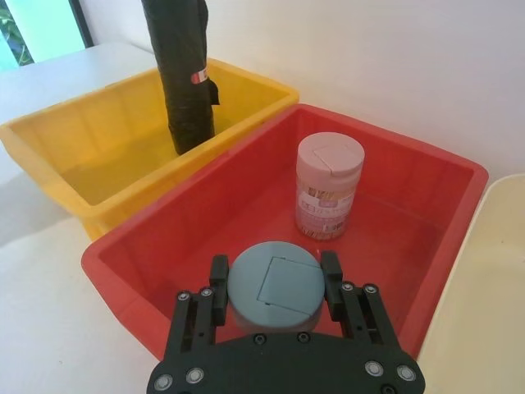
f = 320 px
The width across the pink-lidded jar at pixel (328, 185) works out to 0.046 m.
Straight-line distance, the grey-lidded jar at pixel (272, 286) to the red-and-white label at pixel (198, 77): 0.228 m.
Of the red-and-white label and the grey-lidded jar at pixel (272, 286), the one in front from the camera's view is the grey-lidded jar.
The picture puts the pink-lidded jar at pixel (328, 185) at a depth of 0.234 m.
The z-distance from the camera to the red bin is 0.226 m.
